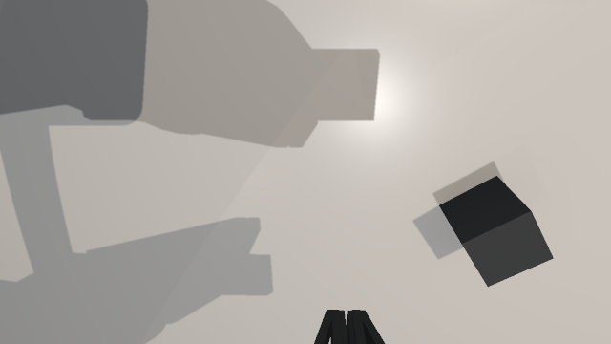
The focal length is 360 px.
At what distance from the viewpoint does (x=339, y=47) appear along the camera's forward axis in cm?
13.6

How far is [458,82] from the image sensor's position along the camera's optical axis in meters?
0.142

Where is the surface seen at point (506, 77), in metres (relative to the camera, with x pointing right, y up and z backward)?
(0.078, 0.036, -0.141)

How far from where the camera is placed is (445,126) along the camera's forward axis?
0.150 metres

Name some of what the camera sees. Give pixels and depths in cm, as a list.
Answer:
- block [496, 230]: 14.1 cm

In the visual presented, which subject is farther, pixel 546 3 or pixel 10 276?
pixel 10 276

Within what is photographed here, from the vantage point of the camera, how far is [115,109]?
5.78 inches

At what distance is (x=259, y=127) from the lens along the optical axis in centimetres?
15.0

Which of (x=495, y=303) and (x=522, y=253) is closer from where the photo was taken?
(x=522, y=253)

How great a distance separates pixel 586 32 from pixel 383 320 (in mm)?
163

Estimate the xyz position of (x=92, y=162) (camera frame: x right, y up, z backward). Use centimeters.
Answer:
(-9.3, 0.4, -15.8)

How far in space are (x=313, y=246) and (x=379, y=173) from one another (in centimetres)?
5.0

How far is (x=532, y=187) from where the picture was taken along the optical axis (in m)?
0.164

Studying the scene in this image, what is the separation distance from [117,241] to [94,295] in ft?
0.139

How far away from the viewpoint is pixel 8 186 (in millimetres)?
164

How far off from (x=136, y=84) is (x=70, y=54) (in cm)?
2.5

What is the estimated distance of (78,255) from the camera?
7.17 inches
